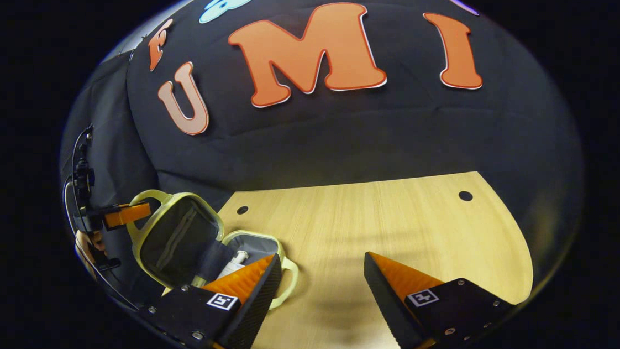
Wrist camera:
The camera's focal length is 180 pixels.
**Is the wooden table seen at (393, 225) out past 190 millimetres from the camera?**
Yes

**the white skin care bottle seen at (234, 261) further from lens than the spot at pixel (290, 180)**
No

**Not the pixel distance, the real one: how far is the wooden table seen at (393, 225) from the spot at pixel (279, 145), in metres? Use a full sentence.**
The wooden table seen at (393, 225) and the spot at pixel (279, 145) sit about 0.437 metres from each other.

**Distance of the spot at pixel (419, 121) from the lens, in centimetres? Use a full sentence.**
Along the camera's viewing axis, the spot at pixel (419, 121) is 41.0 centimetres out.

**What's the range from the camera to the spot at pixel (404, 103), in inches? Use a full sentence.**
The camera sees the spot at pixel (404, 103) at a depth of 15.2 inches.

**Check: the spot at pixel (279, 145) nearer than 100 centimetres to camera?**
Yes

